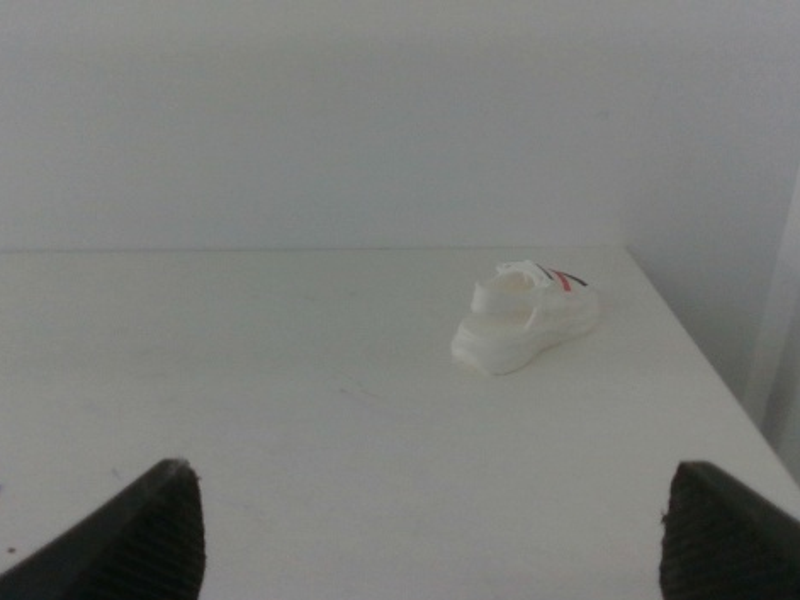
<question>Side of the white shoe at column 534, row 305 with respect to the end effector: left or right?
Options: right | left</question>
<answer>right</answer>
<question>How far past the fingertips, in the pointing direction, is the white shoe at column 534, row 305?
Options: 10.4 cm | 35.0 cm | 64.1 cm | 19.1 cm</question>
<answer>35.0 cm</answer>
